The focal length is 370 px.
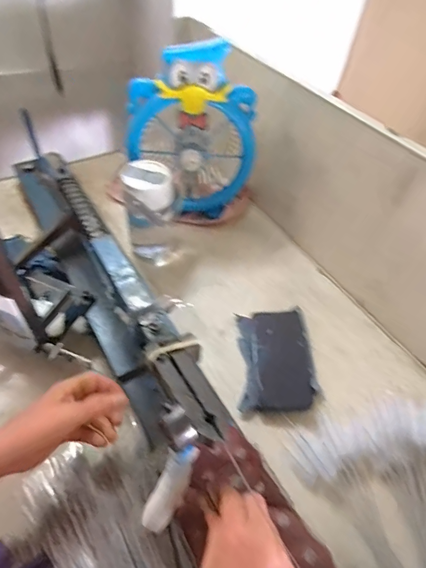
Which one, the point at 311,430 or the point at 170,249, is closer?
the point at 311,430

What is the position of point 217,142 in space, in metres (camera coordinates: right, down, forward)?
(0.008, -0.266, 0.706)

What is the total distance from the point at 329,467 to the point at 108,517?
0.260 meters

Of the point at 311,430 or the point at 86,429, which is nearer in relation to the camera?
the point at 86,429

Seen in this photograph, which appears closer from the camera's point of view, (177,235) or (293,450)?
(293,450)

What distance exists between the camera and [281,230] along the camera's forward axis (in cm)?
75.2

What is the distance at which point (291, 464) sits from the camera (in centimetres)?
46.6

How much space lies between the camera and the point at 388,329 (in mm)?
618

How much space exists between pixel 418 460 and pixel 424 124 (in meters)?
2.125

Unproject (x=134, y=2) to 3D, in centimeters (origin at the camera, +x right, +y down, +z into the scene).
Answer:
(-20.7, -73.9, 98.5)

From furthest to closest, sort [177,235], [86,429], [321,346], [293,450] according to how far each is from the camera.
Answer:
1. [177,235]
2. [321,346]
3. [293,450]
4. [86,429]

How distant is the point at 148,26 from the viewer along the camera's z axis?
105.9 centimetres

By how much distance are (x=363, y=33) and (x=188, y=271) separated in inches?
51.74

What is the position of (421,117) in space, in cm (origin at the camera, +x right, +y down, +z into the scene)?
(111.6, -89.0, 200.8)

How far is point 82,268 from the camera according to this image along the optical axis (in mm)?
620

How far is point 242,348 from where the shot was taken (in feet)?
1.893

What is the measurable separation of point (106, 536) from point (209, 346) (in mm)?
270

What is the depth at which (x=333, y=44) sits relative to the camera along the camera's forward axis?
1329mm

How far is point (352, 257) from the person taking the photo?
2.127 ft

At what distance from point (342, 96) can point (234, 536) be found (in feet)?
5.329

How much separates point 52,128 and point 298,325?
101.2cm

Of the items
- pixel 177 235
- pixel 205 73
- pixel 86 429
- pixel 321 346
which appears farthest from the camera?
pixel 177 235

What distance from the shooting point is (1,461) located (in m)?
0.343
